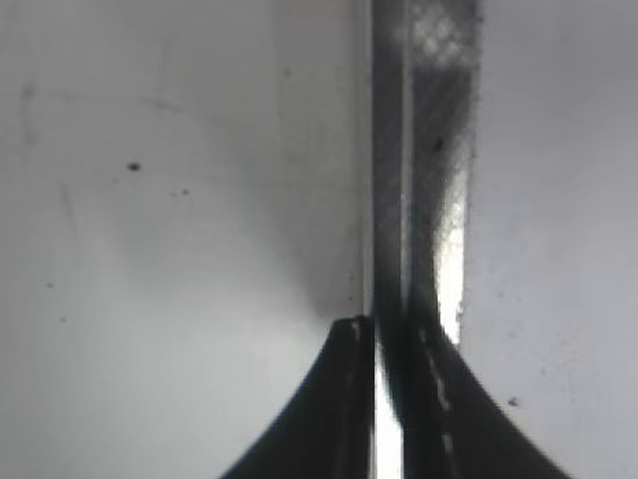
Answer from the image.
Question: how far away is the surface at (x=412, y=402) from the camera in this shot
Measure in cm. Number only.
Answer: 9.8

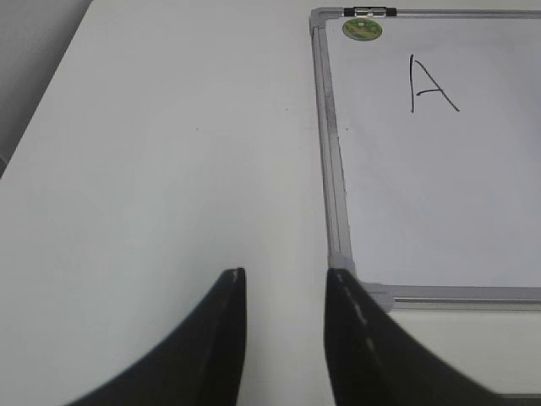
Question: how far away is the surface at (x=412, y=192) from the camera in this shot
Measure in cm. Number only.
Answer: 42.0

